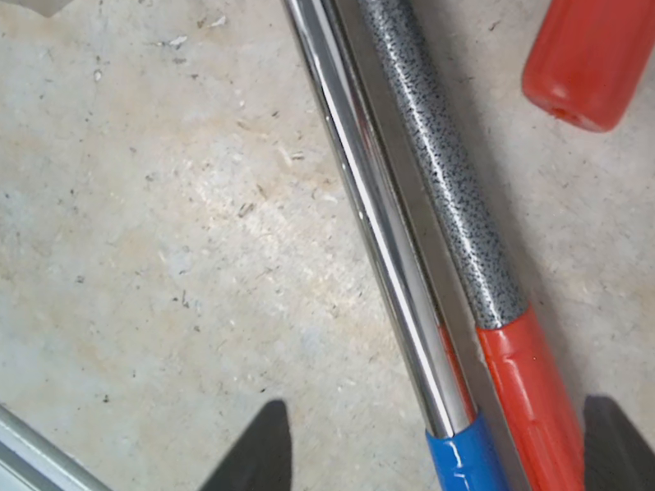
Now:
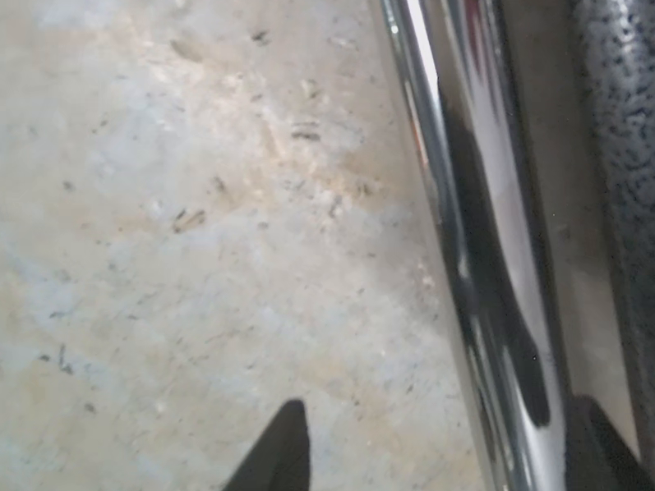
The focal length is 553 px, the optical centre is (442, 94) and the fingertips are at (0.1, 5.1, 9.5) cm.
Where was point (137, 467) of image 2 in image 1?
[220, 366]
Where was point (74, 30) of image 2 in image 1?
[196, 123]
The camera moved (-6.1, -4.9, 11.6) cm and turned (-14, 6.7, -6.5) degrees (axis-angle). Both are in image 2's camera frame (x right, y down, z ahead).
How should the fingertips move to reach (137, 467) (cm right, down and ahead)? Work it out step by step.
Same point in image 1: (220, 366)
Lens distortion: small
Without the rotation = (220, 366) rotated by (14, -6.7, 6.5) degrees = (141, 195)
Disparity in y = 195 - 467 = -272 px
Pixels from centre = 195 - 94 = 101 px
Depth = (focal length × move down - pixels from centre × move ahead) / disparity = (553 × (-4.9) - 101 × 11.6) / (-272) = (-2709.7 - 1171.6) / (-272) = -3881.3 / (-272) = 14.3 cm
Right of the camera ≈ -7.9 cm
Down from the camera ≈ 9.0 cm
Offset = (right, down, depth) - fingertips = (-7.9, 9.0, 14.3) - (0.1, 5.1, 9.5) = (-8.0, 3.9, 4.8) cm
Would the fingertips close on that exact spot? no
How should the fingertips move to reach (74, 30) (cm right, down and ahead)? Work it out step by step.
Same point in image 1: (196, 123)
Lens distortion: small, but non-square pixels can throw off triangulation
Depth ≈ 11.0 cm
Right of the camera = (x - centre x) × depth / focal length = (74 - 442) × 11.0 / 553 = -7.3 cm
Down from the camera = (y - centre y) × depth / focal length = (30 - 94) × 11.0 / 553 = -1.3 cm
Offset = (right, down, depth) - fingertips = (-7.3, -1.3, 11.0) - (0.1, 5.1, 9.5) = (-7.4, -6.4, 1.5) cm
Would the fingertips close on that exact spot? no
